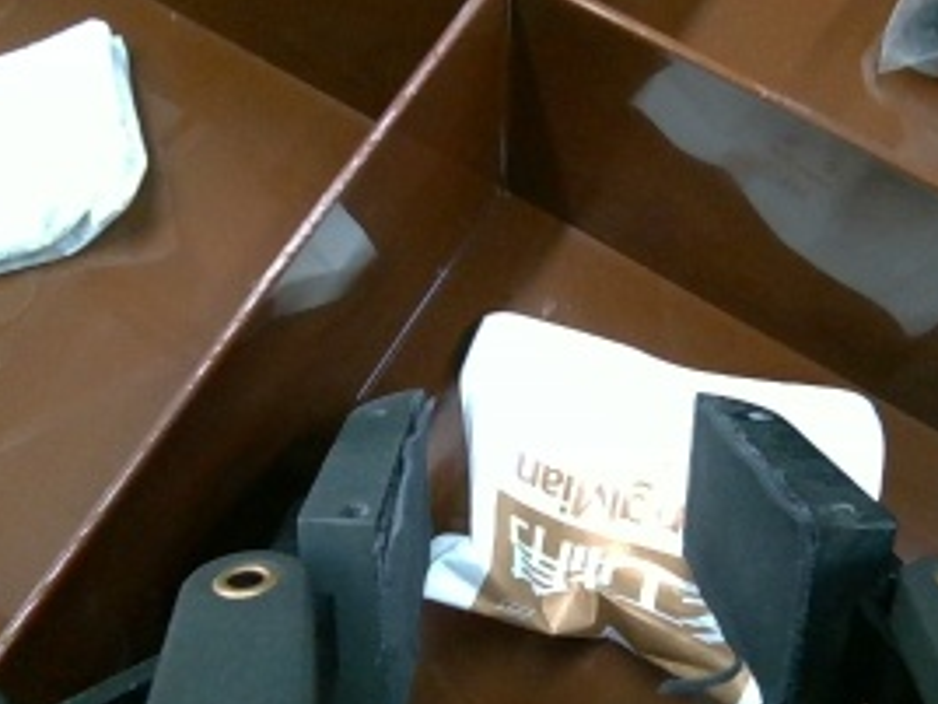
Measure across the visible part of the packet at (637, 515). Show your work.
Real size ≈ 4.3 cm
Opposite edges: (591, 634), (692, 373)
Size in pixels = √((692 - 591)² + (634 - 373)²) = 280 px
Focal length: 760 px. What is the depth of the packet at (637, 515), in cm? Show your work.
Distance from the camera = focal length · real size / size in pixels = 760 · 4.3 / 280 = 11.7 cm
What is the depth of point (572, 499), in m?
0.109
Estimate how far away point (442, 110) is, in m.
0.093
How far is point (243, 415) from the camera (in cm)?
9.0
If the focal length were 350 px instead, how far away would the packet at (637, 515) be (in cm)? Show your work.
Distance from the camera = focal length · real size / size in pixels = 350 · 4.3 / 280 = 5.4 cm
